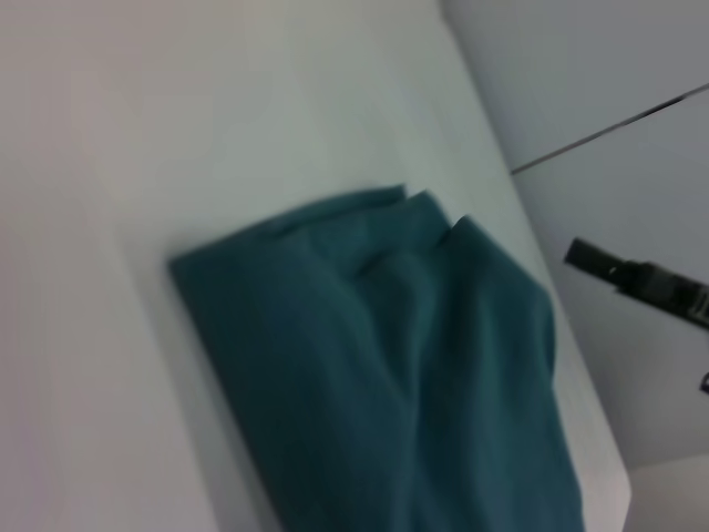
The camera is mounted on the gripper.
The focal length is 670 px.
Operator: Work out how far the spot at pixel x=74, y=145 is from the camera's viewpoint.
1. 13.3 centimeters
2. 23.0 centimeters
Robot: 2. 23.0 centimeters
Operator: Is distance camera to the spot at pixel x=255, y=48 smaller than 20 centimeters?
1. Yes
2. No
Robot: 2. No
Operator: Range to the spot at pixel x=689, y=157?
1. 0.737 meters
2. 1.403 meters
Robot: 1. 0.737 meters
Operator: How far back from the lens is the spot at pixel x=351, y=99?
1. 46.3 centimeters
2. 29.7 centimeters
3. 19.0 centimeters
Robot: 1. 46.3 centimeters
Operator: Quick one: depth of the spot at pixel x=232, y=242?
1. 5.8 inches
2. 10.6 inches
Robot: 2. 10.6 inches
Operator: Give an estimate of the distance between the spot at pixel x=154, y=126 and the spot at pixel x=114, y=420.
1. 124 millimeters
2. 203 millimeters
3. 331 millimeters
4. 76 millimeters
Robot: 1. 124 millimeters
